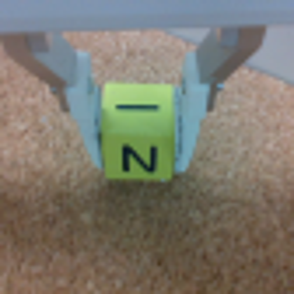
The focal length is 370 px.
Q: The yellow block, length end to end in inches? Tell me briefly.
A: Estimated 1.8 inches.
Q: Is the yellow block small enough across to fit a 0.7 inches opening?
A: No
